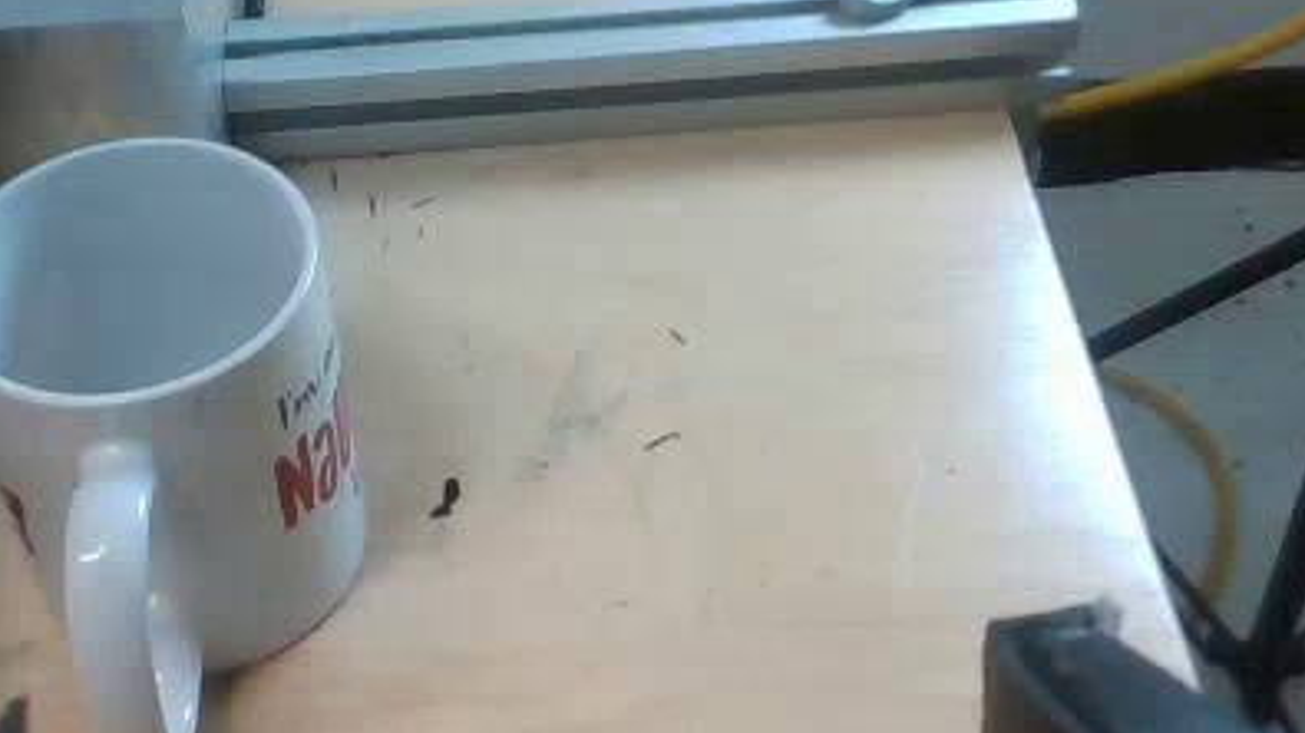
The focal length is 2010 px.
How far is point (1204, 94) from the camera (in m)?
1.573
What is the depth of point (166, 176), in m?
0.452
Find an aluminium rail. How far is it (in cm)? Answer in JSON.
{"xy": [649, 47], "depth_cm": 56.1}
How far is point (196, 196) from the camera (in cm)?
45.3
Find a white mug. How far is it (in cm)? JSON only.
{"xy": [166, 424], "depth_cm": 40.1}
